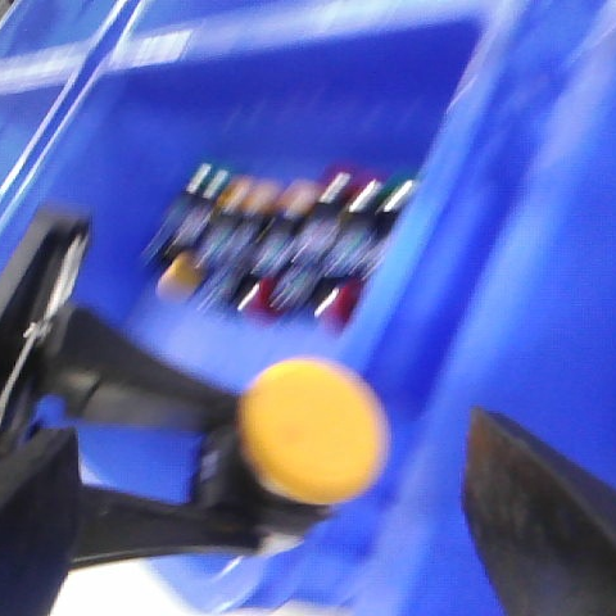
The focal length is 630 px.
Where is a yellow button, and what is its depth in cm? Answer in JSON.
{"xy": [312, 422], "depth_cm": 17.2}
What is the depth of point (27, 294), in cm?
19.1
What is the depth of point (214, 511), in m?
0.184
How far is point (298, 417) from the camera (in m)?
0.172
